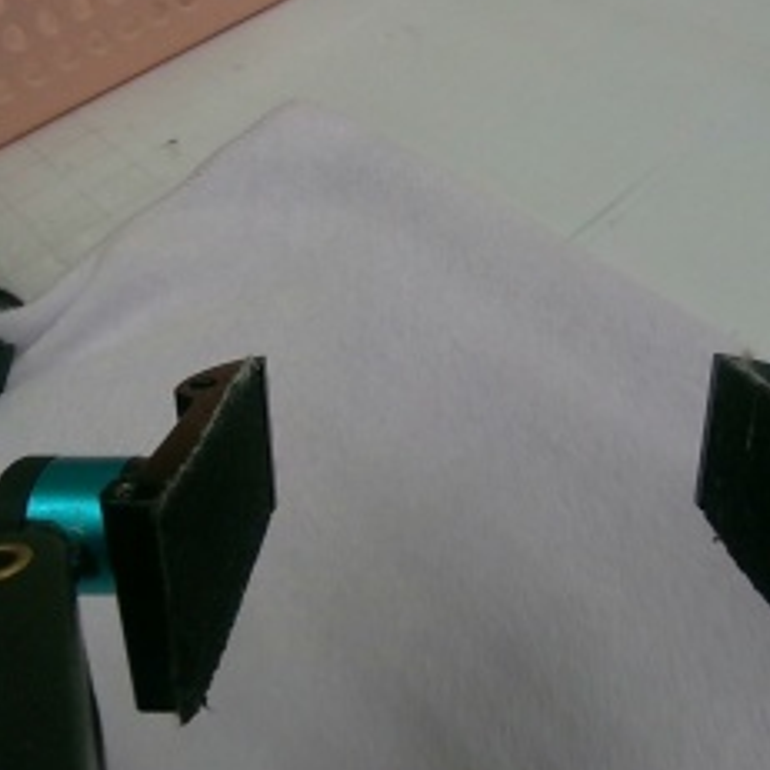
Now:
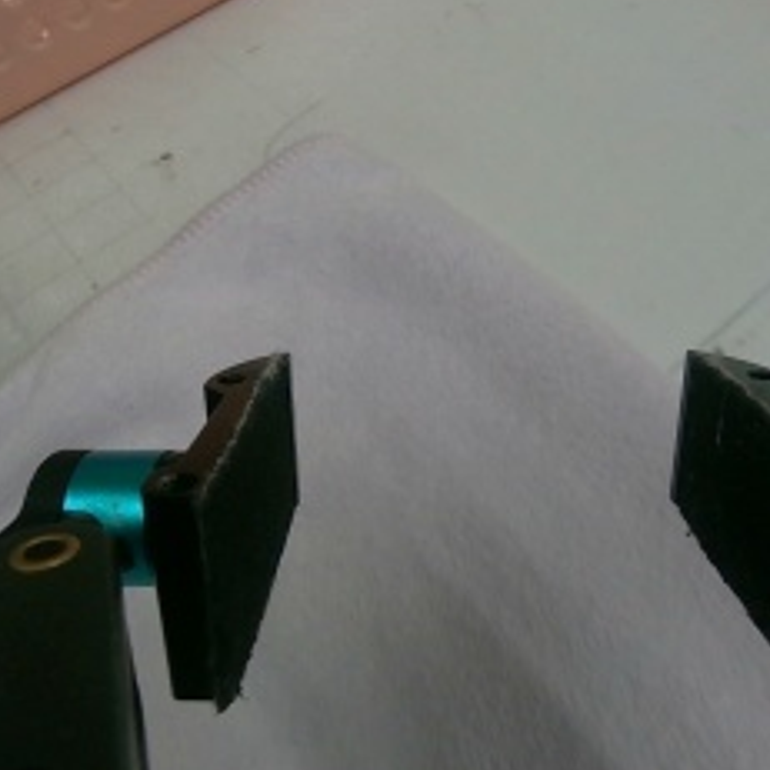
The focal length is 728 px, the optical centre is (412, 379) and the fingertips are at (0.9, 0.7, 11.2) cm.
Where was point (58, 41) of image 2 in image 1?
[83, 63]
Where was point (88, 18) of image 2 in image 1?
[107, 46]
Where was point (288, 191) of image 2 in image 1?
[276, 140]
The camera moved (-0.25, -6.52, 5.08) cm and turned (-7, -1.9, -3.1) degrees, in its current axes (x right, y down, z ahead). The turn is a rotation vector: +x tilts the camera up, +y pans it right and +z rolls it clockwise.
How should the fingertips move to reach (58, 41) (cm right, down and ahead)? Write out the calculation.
Same point in image 1: (83, 63)
Lens distortion: small
Without the rotation = (83, 63) rotated by (7, 1.9, 3.1) degrees = (112, -62)
Shift in y = -62 - 41 = -103 px
Pixels from centre = -62 - 379 = -441 px
Depth = (focal length × move down - pixels from centre × move ahead) / shift = (728 × (-6.52) - (-441) × 5.08) / (-103) = (-4746.56 - (-2240.28)) / (-103) = -2506.28 / (-103) = 24.3 cm
Right of the camera ≈ -12.0 cm
Down from the camera ≈ -11.4 cm
Offset = (right, down, depth) - fingertips = (-12.0, -11.4, 24.3) - (0.9, 0.7, 11.2) = (-12.9, -12.1, 13.1) cm
Between the fingers? no
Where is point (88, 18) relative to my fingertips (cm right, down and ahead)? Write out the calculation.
Same point in image 1: (107, 46)
Lens distortion: small
Without the rotation = (107, 46) rotated by (7, 1.9, 3.1) degrees = (137, -80)
Shift in y = -80 - 18 = -98 px
Pixels from centre = -80 - 379 = -459 px
Depth = (focal length × move down - pixels from centre × move ahead) / shift = (728 × (-6.52) - (-459) × 5.08) / (-98) = (-4746.56 - (-2331.72)) / (-98) = -2414.84 / (-98) = 24.6 cm
Right of the camera ≈ -11.1 cm
Down from the camera ≈ -12.3 cm
Offset = (right, down, depth) - fingertips = (-11.1, -12.3, 24.6) - (0.9, 0.7, 11.2) = (-12.0, -13.0, 13.4) cm
Between the fingers? no
